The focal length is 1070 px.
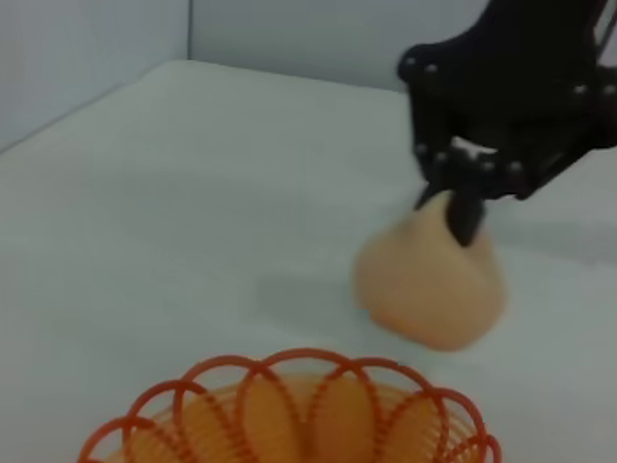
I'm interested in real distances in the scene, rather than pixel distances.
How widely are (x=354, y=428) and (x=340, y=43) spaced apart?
570mm

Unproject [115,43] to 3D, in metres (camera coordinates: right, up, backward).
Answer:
(-0.151, 0.148, -0.848)

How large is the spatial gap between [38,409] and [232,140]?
37.7 cm

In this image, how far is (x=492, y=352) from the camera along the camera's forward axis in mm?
552

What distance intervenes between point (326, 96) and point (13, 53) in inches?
11.96

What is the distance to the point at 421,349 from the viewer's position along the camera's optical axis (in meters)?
0.547

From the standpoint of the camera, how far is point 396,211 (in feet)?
2.330

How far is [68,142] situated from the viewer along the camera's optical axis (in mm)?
770

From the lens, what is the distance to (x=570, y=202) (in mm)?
753

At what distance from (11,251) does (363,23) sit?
0.441 m

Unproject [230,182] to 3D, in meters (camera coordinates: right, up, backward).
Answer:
(-0.053, 0.033, -0.729)

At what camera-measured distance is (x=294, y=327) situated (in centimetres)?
55.4

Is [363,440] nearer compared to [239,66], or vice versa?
[363,440]

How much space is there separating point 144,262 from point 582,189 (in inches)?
13.20

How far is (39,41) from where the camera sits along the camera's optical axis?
0.738 m

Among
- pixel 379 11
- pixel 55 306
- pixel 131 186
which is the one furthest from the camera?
pixel 379 11

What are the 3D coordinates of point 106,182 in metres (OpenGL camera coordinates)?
(-0.133, 0.032, -0.709)

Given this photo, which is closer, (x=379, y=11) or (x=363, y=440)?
(x=363, y=440)

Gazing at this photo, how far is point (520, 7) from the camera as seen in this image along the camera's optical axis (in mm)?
469

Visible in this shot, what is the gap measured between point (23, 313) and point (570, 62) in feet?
0.945

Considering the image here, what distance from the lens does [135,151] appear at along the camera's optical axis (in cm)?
76.9

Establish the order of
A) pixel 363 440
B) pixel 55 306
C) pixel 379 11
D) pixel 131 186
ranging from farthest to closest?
pixel 379 11, pixel 131 186, pixel 55 306, pixel 363 440

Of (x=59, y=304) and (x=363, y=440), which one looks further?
(x=59, y=304)
